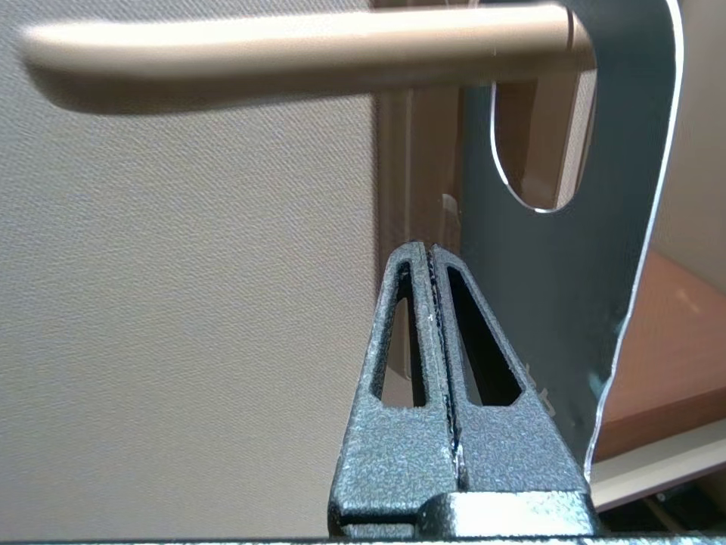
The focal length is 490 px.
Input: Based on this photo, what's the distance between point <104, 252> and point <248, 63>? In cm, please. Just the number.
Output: 12.7
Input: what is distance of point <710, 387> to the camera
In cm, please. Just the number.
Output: 65.1
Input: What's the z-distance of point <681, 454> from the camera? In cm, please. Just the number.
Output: 65.9
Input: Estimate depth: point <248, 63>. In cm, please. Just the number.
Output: 8.1
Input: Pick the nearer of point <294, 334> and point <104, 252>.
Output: point <104, 252>
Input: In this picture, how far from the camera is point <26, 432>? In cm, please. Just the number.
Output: 20.6
